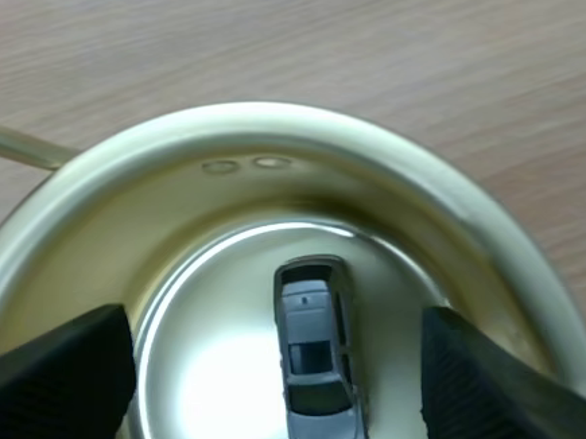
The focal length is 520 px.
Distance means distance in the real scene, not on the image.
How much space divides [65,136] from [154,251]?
0.07m

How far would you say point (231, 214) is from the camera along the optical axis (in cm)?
18.4

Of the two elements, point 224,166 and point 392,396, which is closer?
point 224,166

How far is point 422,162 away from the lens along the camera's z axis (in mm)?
119

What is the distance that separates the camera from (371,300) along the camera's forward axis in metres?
0.18

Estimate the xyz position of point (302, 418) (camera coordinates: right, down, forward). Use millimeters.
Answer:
(3, 61, 164)

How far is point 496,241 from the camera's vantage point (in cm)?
11.5

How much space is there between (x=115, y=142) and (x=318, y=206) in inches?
2.87

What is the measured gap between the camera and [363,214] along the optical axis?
0.18 metres

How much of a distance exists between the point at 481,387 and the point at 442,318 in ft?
0.08

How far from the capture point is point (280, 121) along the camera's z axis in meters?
0.13

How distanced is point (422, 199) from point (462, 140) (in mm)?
76

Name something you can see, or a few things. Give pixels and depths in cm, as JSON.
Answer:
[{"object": "pot", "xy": [493, 247], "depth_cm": 11.5}, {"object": "car", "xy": [319, 362], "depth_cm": 15.9}]

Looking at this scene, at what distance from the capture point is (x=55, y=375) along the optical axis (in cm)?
8.9

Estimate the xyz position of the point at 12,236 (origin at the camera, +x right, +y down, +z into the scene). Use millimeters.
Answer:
(-70, 4, 136)

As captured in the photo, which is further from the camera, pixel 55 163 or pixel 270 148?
pixel 55 163

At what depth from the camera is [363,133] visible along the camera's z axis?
0.399 feet

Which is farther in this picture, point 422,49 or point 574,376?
point 422,49
